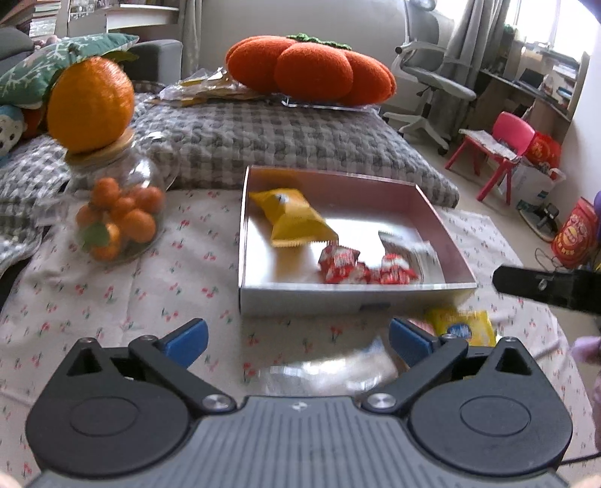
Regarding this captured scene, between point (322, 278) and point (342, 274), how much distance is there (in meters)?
0.039

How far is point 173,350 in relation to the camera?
99 millimetres

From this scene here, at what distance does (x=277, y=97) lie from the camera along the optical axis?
50.0 centimetres

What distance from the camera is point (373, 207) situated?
0.398 meters

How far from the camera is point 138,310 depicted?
0.773ft

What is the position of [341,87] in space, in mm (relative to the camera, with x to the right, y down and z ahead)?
(75, -293, 421)

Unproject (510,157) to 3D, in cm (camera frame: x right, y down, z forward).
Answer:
(113.4, -51.8, 110.2)

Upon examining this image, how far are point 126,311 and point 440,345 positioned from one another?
262mm

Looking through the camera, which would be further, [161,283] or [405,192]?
[405,192]

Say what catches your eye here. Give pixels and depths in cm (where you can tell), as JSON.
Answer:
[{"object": "clear wrap", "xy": [331, 372]}, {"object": "grey blanket", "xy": [286, 139], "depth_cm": 38.9}, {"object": "big orange", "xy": [90, 103], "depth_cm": 16.3}]

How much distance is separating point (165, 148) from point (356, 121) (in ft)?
1.110

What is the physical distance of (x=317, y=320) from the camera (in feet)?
0.839

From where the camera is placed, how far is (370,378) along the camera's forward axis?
198 mm

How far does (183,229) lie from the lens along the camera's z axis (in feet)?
1.048

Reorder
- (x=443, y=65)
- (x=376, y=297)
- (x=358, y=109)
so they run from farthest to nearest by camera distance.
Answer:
(x=443, y=65) → (x=358, y=109) → (x=376, y=297)

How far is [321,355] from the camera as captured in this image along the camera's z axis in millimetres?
232

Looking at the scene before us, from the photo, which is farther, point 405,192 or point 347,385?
point 405,192

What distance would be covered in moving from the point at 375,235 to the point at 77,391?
351mm
